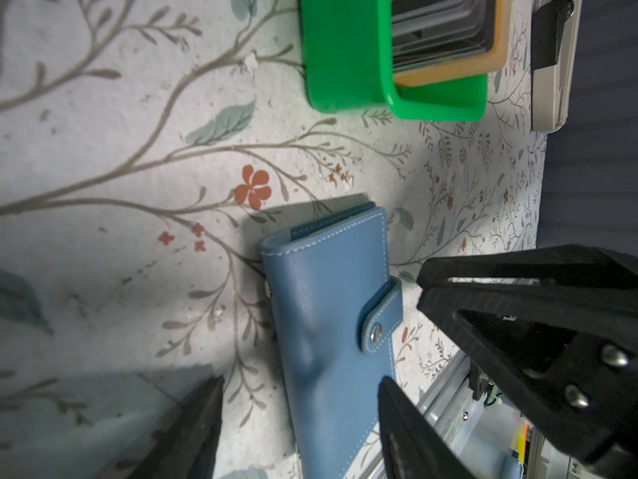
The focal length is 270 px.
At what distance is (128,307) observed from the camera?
72mm

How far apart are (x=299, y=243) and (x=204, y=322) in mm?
41

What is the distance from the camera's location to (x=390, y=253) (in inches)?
6.78

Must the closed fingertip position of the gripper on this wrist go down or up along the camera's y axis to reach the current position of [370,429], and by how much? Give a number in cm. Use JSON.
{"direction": "down", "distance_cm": 3.9}

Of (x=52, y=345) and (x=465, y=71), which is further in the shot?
(x=465, y=71)

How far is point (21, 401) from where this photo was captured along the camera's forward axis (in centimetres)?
5.8

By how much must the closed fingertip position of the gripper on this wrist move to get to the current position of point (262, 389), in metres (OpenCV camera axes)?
(-0.016, 0.007, 0.017)

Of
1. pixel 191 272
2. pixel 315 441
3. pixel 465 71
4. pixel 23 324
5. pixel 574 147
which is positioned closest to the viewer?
pixel 23 324

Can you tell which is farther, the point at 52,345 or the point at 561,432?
the point at 561,432

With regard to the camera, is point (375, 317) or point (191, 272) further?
point (375, 317)

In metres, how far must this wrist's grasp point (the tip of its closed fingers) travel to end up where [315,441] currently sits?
0.029

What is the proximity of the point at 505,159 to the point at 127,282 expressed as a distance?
15.56 inches

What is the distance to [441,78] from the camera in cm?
13.5

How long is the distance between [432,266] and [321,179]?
0.078 metres

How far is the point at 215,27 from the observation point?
0.081 m

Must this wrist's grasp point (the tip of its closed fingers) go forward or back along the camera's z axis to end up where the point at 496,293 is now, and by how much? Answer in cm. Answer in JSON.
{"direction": "forward", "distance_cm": 2.6}

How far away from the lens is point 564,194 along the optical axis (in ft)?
1.837

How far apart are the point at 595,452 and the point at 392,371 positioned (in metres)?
0.079

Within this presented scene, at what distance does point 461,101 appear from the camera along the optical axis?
0.464ft

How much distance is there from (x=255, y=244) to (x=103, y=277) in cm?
4.8

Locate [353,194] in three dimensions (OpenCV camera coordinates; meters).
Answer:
(0.017, -0.021, 0.140)

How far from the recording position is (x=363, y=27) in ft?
0.261

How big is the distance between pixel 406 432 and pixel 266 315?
0.195 feet

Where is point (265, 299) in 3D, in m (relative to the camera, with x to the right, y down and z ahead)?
(-0.022, 0.023, 0.107)

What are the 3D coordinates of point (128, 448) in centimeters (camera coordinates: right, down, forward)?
(-5.7, 5.9, 7.6)

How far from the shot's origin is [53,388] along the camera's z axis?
0.062m

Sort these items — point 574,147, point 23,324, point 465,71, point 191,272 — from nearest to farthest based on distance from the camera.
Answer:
point 23,324, point 191,272, point 465,71, point 574,147
